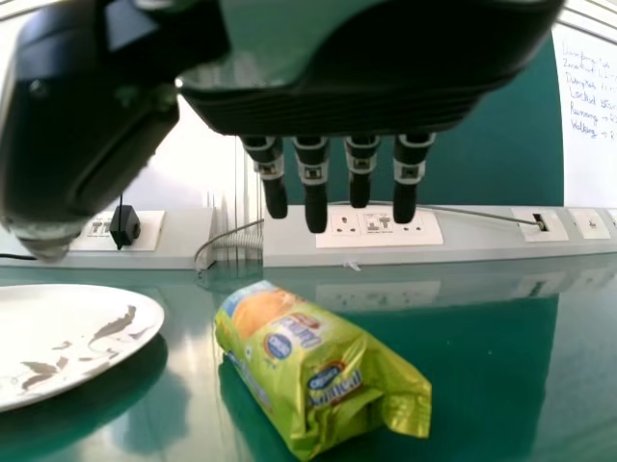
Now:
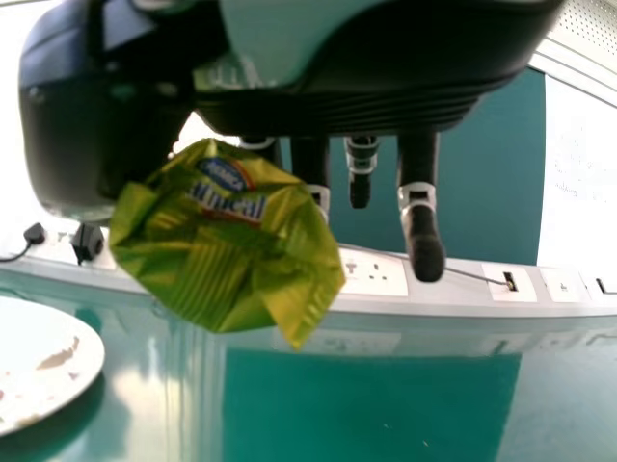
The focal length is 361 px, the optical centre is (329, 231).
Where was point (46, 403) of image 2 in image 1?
[112, 357]
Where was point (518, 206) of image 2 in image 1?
[539, 149]
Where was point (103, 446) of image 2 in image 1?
[174, 389]
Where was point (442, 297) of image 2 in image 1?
[477, 242]
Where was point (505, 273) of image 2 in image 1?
[535, 215]
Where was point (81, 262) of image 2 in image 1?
[120, 247]
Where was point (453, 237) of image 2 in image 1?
[479, 185]
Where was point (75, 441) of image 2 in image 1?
[144, 390]
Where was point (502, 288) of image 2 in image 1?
[533, 229]
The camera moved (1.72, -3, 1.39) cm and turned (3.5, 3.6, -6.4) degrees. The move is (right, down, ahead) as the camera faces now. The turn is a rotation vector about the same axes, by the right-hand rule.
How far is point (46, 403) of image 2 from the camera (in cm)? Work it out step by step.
Same point in image 1: (112, 357)
Lens distortion: too large to triangulate
Depth by eye ~ 15.0 cm
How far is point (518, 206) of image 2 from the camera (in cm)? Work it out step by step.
Same point in image 1: (539, 149)
Lens distortion: too large to triangulate
Depth by eye ~ 71.5 cm
